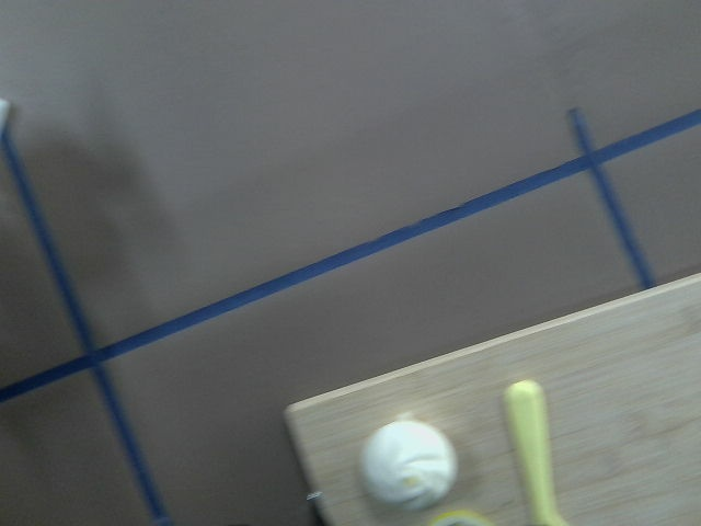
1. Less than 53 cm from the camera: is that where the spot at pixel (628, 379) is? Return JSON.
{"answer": true}
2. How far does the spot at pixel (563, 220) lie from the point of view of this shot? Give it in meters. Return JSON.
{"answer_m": 0.362}
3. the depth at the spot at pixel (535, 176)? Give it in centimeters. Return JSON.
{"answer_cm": 36.4}
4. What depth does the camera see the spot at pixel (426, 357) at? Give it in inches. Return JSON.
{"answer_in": 14.6}
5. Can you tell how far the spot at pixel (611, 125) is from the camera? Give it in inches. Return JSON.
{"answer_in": 14.2}
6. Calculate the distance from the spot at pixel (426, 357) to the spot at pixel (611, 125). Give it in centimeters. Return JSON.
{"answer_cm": 21.1}
